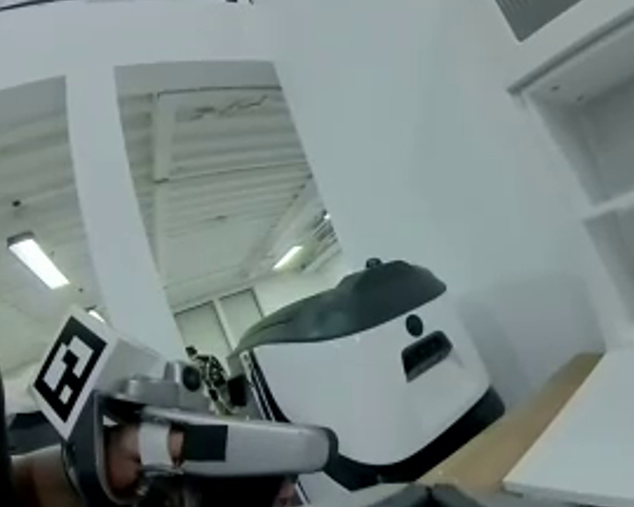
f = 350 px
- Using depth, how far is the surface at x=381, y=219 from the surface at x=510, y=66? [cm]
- 86.6cm
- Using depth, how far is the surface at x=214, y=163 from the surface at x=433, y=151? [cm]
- 238.8cm
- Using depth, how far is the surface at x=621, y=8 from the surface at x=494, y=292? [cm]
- 80.6cm
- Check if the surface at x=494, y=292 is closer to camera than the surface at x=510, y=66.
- Nope
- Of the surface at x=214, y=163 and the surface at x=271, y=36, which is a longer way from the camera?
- The surface at x=214, y=163
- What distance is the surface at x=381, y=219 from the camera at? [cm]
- 137.7cm
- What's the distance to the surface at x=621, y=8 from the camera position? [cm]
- 35.5cm
